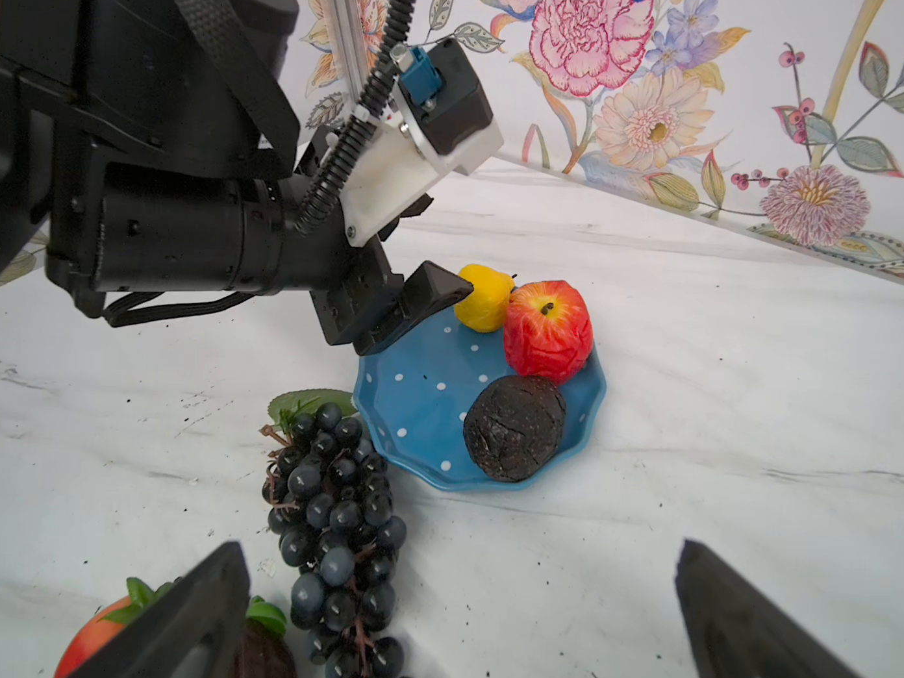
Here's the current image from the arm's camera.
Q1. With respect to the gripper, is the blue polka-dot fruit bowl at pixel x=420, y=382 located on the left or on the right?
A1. Left

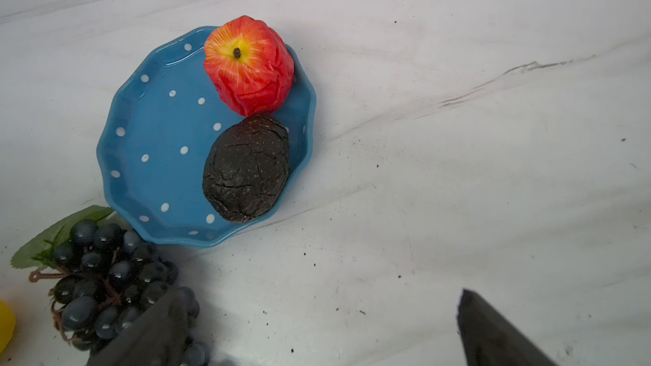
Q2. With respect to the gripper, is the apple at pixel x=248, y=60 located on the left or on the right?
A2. Left

